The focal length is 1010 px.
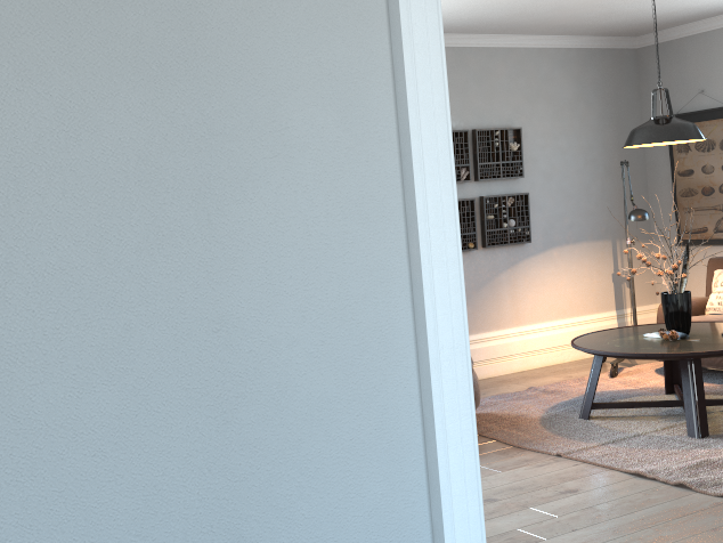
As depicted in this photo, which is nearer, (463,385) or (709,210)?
(463,385)

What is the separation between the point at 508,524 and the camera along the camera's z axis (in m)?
4.46

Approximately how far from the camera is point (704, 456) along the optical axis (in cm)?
522

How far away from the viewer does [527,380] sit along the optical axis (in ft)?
25.7

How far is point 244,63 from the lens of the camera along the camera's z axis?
202 centimetres

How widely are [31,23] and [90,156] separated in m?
0.26

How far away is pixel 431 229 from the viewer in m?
2.22

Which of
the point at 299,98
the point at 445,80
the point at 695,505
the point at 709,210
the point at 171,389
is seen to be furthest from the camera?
the point at 709,210

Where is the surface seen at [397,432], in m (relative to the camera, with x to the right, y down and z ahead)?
(0.08, 0.35, 2.21)

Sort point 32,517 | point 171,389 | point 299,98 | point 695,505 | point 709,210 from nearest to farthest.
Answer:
1. point 32,517
2. point 171,389
3. point 299,98
4. point 695,505
5. point 709,210

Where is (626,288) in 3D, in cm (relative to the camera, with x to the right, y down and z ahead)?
(234, 14, 892)

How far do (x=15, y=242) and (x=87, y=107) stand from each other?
280mm

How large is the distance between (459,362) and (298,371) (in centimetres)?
39

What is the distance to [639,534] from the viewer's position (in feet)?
13.7

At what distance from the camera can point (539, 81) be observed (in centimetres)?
841

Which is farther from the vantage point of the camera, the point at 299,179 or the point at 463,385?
the point at 463,385

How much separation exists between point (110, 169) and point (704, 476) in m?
3.81

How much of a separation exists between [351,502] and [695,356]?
3885mm

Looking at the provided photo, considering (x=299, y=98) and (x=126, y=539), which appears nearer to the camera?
(x=126, y=539)

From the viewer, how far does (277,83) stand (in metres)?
2.06

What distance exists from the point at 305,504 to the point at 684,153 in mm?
7247

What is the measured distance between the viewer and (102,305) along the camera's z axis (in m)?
1.88

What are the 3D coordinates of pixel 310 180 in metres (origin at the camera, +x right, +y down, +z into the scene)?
(-0.11, -0.19, 2.10)
